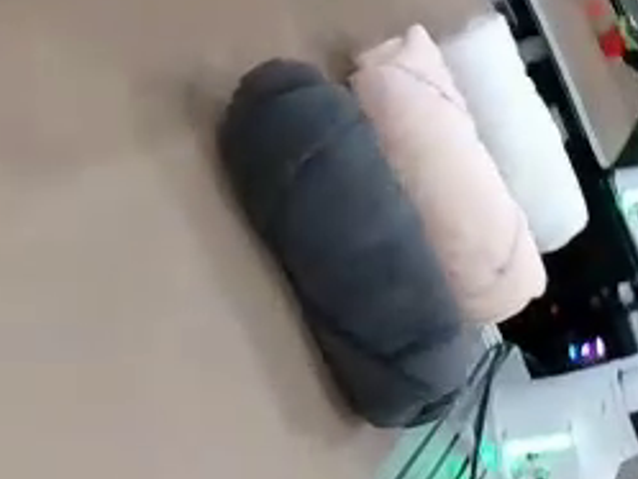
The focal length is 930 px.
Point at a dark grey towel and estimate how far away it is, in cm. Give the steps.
Location: (313, 183)
Opposite edges: (253, 69), (437, 412)
Size in pixels = sqrt((437 - 253)**2 + (412 - 69)**2) = 389 px
Real size ~ 20.7 cm
Depth = focal length * real size / size in pixels = 930 * 20.7 / 389 = 49.5 cm
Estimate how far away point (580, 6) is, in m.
2.221
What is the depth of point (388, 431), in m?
0.554
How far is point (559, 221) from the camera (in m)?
0.806
